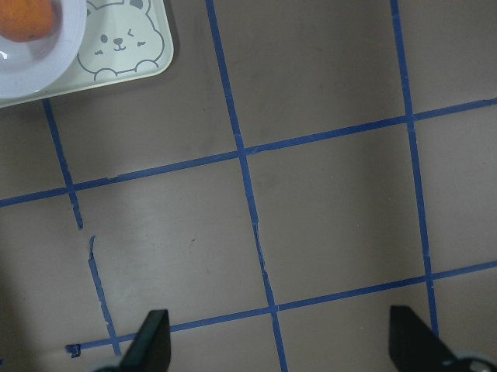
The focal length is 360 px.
**What's the depth to the orange (centimeters)? Leave out the unit.**
41.0

**Side offset from my fingertips to the orange (centimeters)?**
27.0 left

